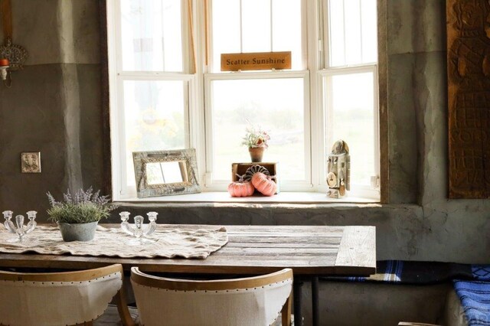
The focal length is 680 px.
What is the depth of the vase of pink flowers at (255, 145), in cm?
511.3
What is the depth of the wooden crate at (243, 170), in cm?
508.6
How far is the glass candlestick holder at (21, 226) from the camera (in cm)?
347.3
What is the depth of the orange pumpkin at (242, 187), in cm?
498.0
